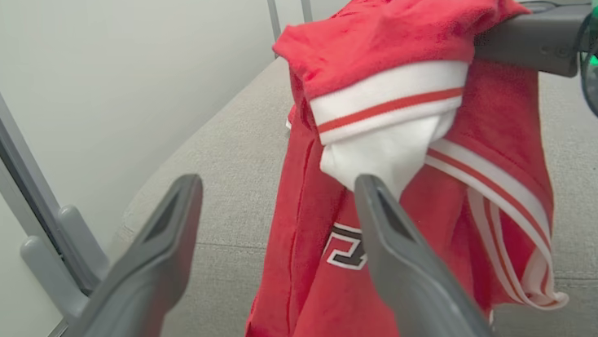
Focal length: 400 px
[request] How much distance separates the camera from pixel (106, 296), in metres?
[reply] 0.070 metres
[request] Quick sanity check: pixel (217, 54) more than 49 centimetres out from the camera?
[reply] yes
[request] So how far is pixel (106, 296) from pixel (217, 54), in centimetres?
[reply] 112.2 centimetres
